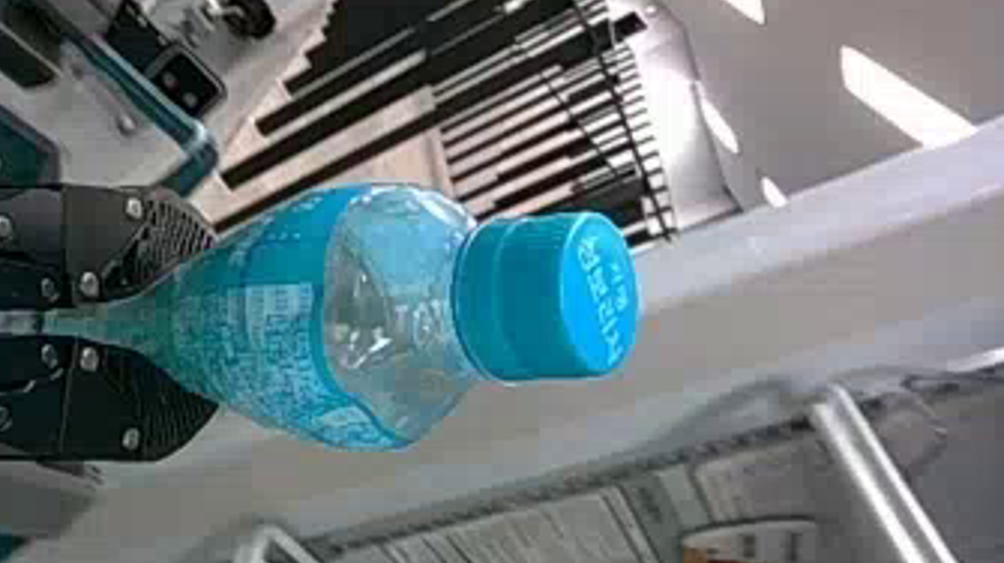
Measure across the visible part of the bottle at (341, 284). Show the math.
Actual span ≈ 5.0 cm
Opposite edges: (341, 190), (341, 444)
Span in pixels = 444 − 190 = 254 px
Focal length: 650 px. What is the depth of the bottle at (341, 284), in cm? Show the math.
Distance from the camera = focal length × actual span / span in pixels = 650 × 5.0 / 254 = 12.8 cm
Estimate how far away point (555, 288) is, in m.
0.10
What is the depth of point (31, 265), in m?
0.13
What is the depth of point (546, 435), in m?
0.31
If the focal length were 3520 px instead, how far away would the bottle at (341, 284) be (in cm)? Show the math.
Distance from the camera = focal length × actual span / span in pixels = 3520 × 5.0 / 254 = 69.3 cm
